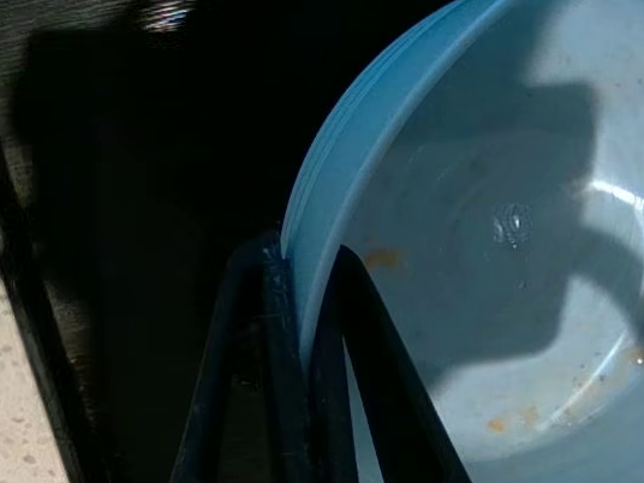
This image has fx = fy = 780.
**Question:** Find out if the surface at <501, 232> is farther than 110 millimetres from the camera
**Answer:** yes

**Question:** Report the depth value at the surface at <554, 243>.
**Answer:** Maybe 177 millimetres.

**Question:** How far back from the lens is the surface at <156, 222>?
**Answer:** Approximately 192 millimetres.

